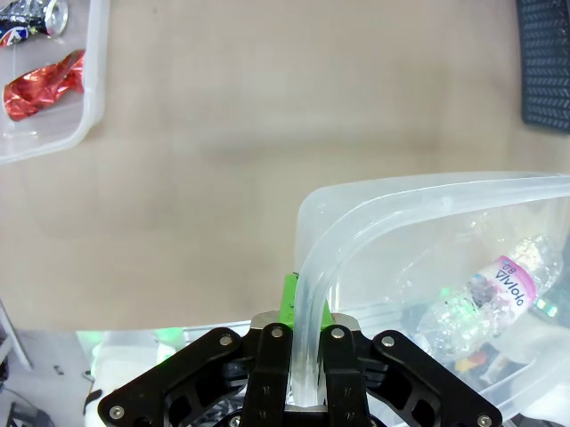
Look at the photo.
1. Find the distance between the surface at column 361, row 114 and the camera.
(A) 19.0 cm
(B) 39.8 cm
(B) 39.8 cm
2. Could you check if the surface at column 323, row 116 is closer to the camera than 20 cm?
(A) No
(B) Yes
(A) No
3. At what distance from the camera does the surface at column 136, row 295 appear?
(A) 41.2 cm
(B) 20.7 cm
(A) 41.2 cm
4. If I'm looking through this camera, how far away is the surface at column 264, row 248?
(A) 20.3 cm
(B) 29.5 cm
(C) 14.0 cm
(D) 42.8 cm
(D) 42.8 cm
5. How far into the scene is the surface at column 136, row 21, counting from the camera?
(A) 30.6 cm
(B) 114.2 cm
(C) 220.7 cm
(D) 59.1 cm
(A) 30.6 cm
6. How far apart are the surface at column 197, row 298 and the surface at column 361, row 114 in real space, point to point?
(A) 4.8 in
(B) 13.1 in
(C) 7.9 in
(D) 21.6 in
(B) 13.1 in
